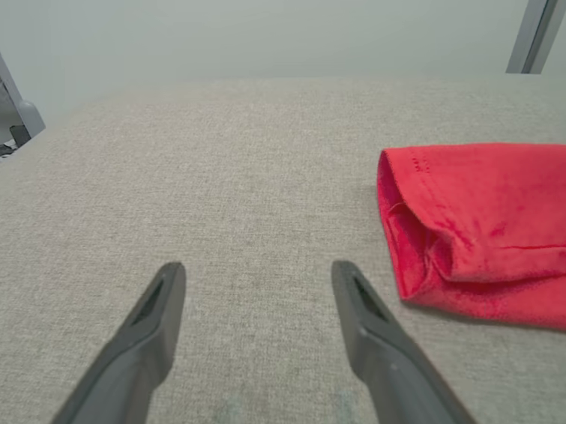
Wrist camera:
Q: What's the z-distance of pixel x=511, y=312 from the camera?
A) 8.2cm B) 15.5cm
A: B) 15.5cm
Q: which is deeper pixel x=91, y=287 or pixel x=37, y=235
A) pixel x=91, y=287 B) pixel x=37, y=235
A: B) pixel x=37, y=235
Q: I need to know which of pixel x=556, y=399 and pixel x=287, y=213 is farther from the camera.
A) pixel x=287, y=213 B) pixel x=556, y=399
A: A) pixel x=287, y=213
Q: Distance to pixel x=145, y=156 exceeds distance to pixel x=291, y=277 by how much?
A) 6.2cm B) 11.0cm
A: B) 11.0cm
